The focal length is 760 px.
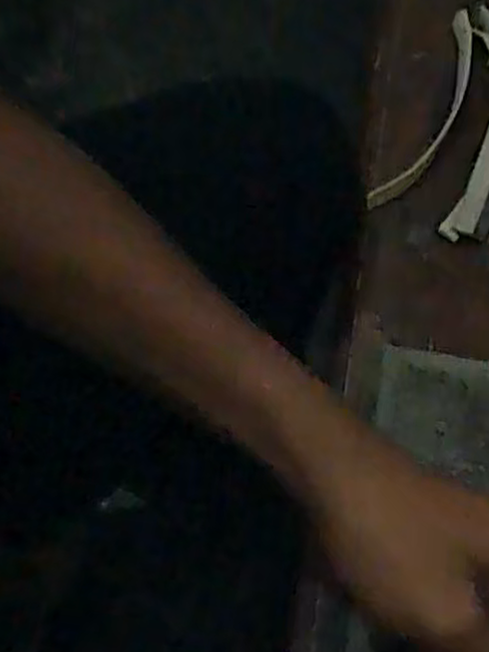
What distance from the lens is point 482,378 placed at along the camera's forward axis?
383 millimetres

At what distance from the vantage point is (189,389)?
0.978 ft

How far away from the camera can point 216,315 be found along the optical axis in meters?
0.301

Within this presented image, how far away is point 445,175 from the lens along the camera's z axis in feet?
1.470

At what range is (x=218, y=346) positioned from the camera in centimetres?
29.6

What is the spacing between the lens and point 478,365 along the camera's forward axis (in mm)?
385

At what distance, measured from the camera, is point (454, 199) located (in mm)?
444

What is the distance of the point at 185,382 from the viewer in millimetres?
298
